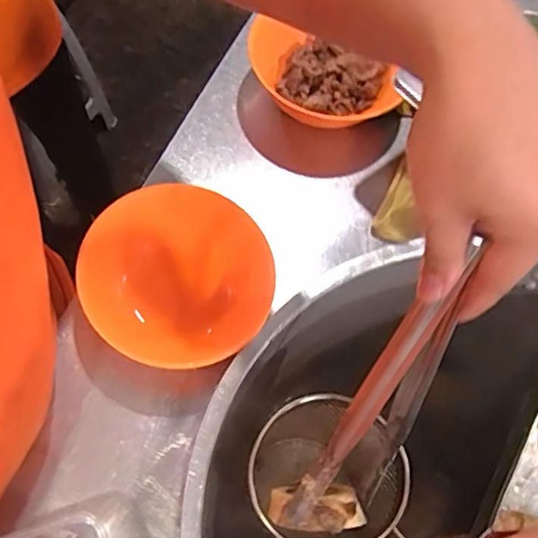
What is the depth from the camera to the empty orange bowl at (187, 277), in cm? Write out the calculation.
Edge pixels: (75, 276), (274, 276)
Real span across the view ≈ 17.0 cm
Span in pixels = 274 - 75 = 199 px
Focal length ≈ 560 px
Distance from the camera = focal length * real span / span in pixels = 560 * 17.0 / 199 = 47.8 cm
